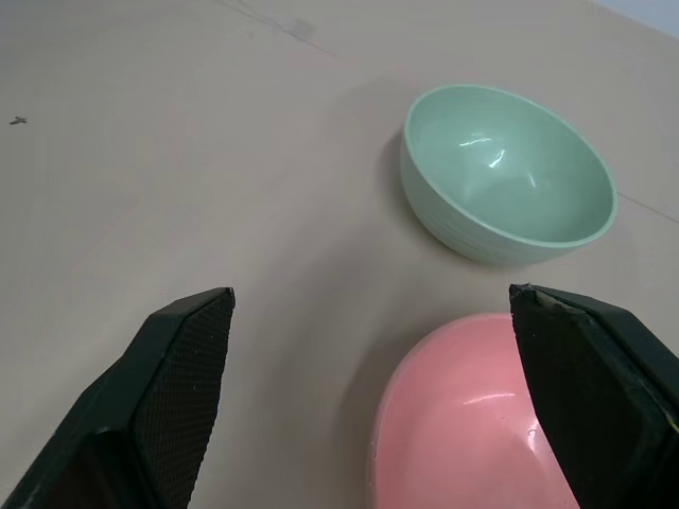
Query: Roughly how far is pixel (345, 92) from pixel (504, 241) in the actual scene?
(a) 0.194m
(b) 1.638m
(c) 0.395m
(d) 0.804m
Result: a
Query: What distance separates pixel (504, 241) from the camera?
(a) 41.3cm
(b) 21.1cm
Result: b
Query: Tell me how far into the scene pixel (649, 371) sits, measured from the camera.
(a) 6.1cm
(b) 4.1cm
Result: a
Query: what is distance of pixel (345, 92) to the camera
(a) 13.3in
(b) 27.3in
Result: a
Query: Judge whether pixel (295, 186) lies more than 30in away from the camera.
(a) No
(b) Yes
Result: a
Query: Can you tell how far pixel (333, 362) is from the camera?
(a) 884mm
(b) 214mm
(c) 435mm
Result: b
